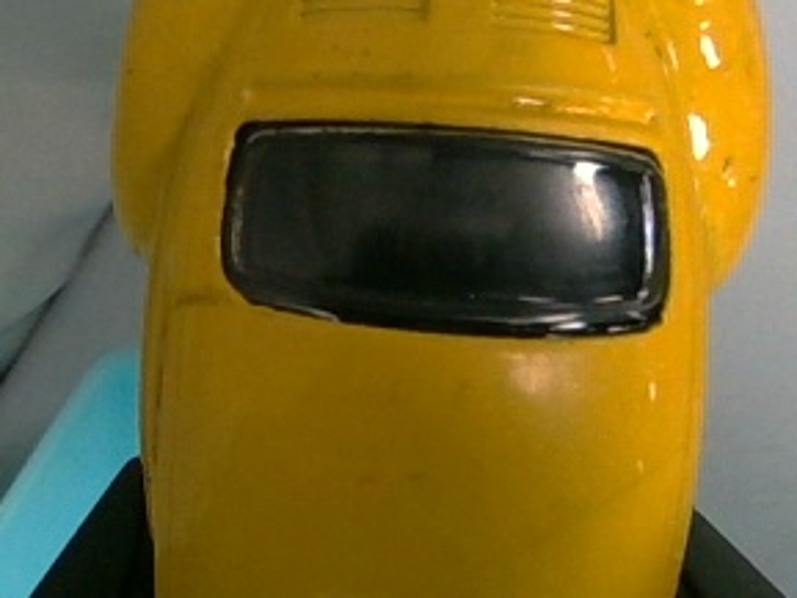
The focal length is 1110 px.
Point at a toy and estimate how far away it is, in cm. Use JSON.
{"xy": [442, 387], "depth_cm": 6.6}
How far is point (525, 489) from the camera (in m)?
0.07
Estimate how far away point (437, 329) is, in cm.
6.6
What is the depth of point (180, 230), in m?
0.07
